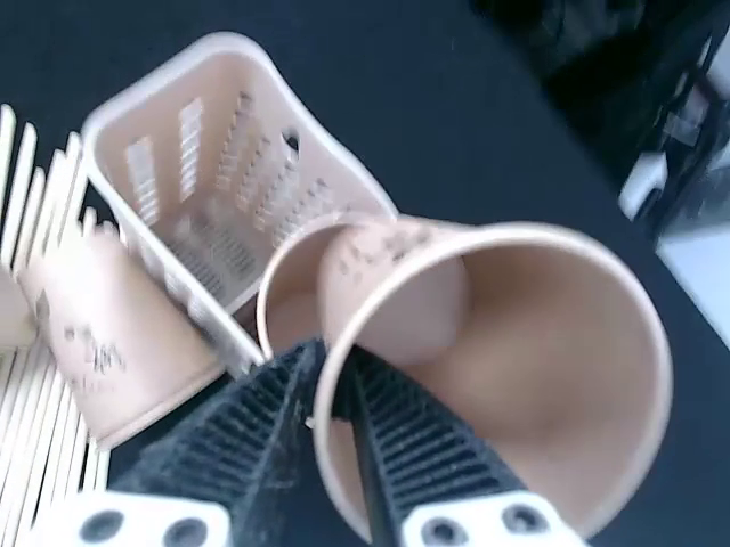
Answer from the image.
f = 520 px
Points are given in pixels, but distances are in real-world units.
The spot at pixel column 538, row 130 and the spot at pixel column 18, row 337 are 39 cm apart.
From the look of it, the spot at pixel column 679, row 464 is 44 cm from the camera.
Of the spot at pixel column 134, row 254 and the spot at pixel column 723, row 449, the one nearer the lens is the spot at pixel column 134, row 254.
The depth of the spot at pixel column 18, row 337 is 28 cm.
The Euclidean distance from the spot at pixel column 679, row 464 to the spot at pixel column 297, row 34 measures 46 cm.
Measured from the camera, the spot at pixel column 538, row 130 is 43 cm away.
